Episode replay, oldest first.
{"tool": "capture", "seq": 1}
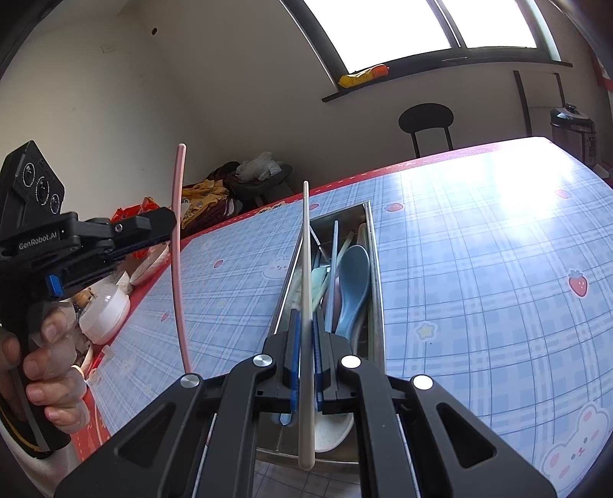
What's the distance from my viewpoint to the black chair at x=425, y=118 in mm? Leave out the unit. 750
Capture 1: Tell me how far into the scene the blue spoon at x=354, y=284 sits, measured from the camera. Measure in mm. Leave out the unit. 206
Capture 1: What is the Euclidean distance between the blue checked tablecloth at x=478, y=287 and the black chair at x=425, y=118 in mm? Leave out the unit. 892
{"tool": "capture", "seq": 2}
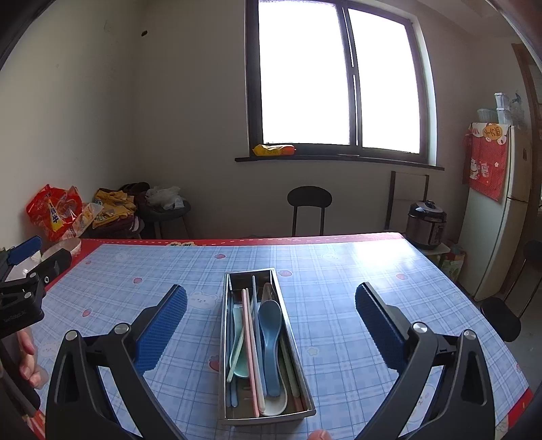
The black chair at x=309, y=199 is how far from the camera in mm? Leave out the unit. 1120
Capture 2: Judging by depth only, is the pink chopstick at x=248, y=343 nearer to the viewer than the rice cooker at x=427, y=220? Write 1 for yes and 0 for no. 1
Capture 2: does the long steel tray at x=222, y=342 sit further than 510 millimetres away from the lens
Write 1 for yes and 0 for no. 0
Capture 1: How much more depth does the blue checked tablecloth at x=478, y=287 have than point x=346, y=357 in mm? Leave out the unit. 85
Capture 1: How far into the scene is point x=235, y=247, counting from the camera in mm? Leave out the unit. 495
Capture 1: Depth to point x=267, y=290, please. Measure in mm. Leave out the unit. 316
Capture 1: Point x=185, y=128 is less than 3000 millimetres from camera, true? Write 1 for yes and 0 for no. 1
